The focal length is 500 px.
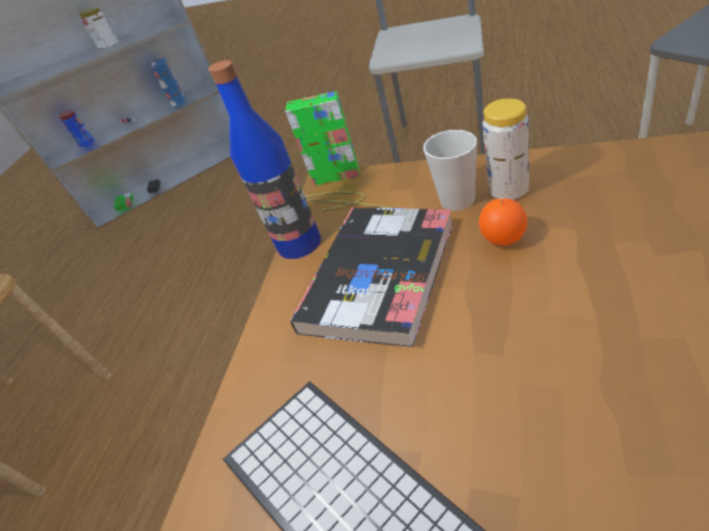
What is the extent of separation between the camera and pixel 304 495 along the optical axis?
52.2 cm

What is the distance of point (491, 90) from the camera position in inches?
101.21

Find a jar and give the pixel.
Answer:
[506,149]

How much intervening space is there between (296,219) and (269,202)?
51 millimetres

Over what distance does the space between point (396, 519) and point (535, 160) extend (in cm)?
64.9

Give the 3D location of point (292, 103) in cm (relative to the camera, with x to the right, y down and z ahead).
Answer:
(-10.4, -28.1, 90.1)

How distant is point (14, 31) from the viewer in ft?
7.107

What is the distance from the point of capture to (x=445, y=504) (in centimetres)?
47.6

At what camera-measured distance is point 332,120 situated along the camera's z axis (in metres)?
0.895

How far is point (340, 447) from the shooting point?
552 millimetres

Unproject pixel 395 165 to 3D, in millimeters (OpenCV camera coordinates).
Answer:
(81, -192, 968)

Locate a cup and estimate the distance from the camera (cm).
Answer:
[455,169], 75.9 cm

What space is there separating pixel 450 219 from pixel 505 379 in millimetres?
302

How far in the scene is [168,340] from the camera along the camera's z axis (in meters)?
1.811

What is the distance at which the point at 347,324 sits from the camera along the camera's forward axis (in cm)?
66.3

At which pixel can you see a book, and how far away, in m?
[376, 276], 0.715 m
